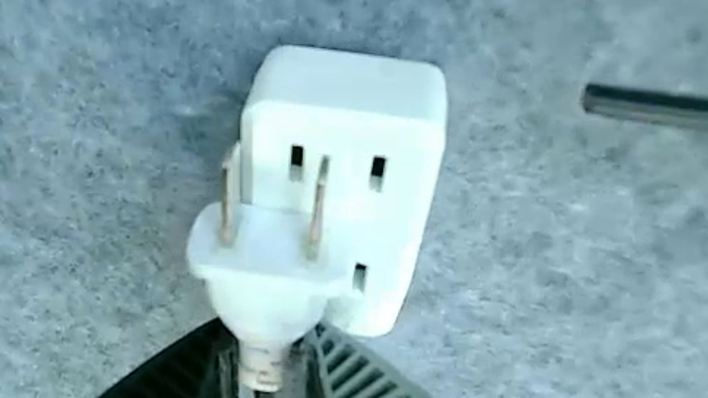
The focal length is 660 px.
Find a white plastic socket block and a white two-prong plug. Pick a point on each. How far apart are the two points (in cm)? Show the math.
White plastic socket block: pixel (370, 111), depth ~ 9.9 cm
White two-prong plug: pixel (272, 265), depth ~ 10.6 cm
Offset across the image ~ 2.7 cm
Depth offset = 10.6 - 9.9 = 0.7 cm
Straight-line distance = sqrt(offset across the image**2 + depth offset**2) = sqrt(2.7**2 + 0.7**2) = 2.8 cm
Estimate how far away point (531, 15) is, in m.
0.095
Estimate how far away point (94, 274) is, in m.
0.149
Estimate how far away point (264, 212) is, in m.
0.111
